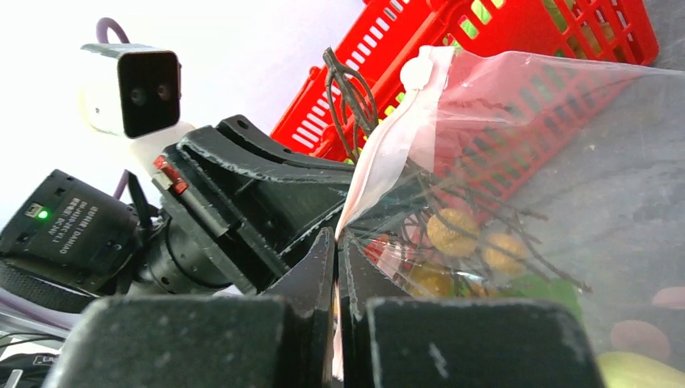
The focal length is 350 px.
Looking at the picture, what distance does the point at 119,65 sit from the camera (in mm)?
160

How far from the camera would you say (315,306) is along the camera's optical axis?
2.76 inches

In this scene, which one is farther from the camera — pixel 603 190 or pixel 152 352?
pixel 603 190

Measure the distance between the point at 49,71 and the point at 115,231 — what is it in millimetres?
680

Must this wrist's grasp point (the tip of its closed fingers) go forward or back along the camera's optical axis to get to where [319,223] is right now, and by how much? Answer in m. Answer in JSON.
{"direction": "forward", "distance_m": 0.029}

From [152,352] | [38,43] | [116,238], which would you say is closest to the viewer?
[152,352]

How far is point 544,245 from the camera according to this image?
31.0cm

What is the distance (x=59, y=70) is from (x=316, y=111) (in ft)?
1.69

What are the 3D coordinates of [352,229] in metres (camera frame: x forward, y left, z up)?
(0.148, -0.005, -0.014)

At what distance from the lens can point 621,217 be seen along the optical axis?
0.30m

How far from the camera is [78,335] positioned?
0.106 ft

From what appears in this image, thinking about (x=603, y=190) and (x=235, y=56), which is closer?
(x=603, y=190)

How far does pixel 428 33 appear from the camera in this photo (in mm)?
285

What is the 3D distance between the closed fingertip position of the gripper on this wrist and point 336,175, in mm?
36

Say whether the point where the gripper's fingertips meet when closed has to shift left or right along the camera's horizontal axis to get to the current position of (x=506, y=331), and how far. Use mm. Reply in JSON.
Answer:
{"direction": "right", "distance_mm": 17}

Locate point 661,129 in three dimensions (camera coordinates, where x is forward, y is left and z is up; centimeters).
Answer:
(31.0, -28.8, 5.9)

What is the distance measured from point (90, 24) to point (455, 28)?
2.403 ft

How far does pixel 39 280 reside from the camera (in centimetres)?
19.6

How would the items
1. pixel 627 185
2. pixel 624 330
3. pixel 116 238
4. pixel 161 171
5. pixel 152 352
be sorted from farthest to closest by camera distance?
pixel 627 185, pixel 624 330, pixel 116 238, pixel 161 171, pixel 152 352

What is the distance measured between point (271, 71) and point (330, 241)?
772 mm

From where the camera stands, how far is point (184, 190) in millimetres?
171

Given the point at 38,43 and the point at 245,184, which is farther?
the point at 38,43

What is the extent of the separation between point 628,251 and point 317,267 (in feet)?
1.02

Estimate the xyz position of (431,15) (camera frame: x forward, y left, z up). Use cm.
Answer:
(28.0, -7.3, 14.5)

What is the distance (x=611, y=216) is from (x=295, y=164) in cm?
28.9

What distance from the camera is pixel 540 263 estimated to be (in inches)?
12.01

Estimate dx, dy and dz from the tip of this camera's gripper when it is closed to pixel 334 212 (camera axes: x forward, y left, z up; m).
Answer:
(0.028, 0.002, 0.008)
